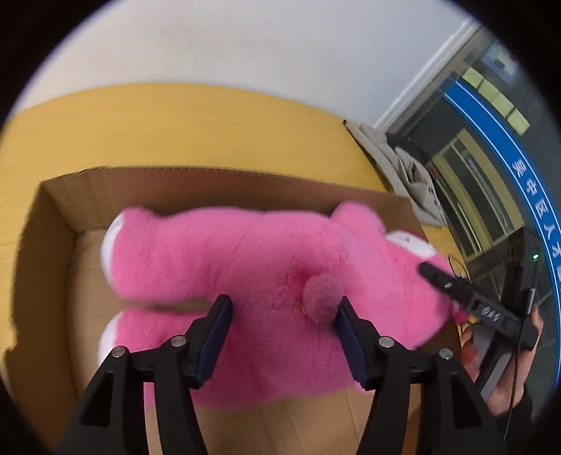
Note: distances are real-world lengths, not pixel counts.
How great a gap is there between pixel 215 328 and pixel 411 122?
3.166 ft

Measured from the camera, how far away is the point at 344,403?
0.184 m

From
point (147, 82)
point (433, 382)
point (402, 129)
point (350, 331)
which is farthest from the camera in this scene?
point (402, 129)

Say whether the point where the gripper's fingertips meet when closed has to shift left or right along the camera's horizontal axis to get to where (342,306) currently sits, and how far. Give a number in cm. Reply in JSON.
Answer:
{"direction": "right", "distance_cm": 3.1}

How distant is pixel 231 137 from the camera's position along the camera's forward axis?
32.8cm

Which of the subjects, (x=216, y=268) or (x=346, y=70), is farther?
(x=346, y=70)

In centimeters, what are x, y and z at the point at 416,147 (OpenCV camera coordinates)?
(50.3, -35.7, 63.7)

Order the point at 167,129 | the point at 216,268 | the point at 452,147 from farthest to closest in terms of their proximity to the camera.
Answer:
the point at 452,147 → the point at 167,129 → the point at 216,268

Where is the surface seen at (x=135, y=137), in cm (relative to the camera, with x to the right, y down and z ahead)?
(-22.4, -16.2, 24.4)

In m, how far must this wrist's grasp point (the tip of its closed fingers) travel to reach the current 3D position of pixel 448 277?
0.165

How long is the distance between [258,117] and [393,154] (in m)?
0.386

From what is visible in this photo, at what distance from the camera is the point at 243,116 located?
37.8 cm

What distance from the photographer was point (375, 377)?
0.201 ft

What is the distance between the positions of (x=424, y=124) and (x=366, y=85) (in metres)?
0.334

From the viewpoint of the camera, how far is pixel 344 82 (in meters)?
0.495

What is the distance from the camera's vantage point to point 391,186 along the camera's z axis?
44.8 cm

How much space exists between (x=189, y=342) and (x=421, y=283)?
204mm

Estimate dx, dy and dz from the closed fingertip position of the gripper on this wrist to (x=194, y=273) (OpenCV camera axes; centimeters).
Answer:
(-5.8, -1.5, 0.2)

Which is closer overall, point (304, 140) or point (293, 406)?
point (293, 406)

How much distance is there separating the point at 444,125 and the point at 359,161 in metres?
0.503

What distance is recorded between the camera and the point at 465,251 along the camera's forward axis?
0.590 m

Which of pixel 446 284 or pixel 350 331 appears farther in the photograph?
pixel 446 284

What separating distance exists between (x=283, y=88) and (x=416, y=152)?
1.669ft

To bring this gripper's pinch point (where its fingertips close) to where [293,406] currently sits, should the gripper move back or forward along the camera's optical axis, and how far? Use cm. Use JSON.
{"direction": "forward", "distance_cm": 3.4}

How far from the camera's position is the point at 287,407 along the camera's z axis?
16.2cm

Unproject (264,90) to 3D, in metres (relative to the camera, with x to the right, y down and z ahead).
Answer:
(-0.049, -0.403, 0.468)

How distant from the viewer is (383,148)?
530mm
